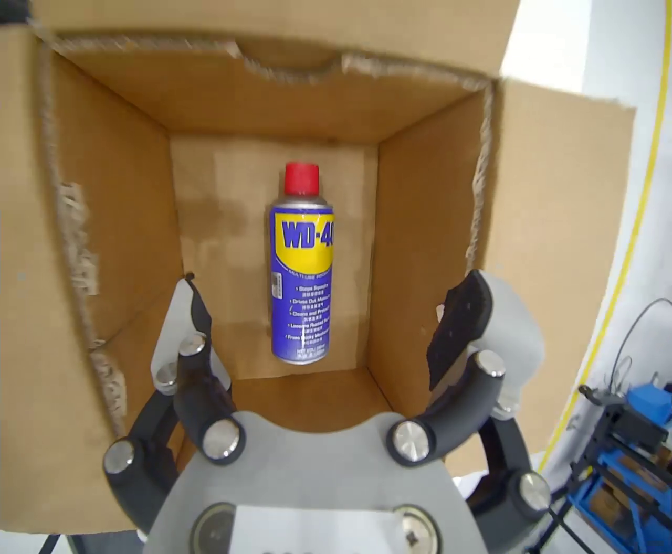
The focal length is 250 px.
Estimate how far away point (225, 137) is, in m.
0.244
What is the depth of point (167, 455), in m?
0.075
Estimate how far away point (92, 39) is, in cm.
9.8
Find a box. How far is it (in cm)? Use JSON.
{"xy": [153, 126], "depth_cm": 20.1}
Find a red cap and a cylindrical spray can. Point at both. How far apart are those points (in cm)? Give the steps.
Red cap: pixel (302, 178), depth: about 21.9 cm
Cylindrical spray can: pixel (302, 220), depth: about 21.4 cm
Difference across the image: about 3.8 cm
Depth difference = 21.9 - 21.4 = 0.5 cm
Straight-line distance = sqrt(difference across the image^2 + depth difference^2) = sqrt(3.8^2 + 0.5^2) = 3.8 cm
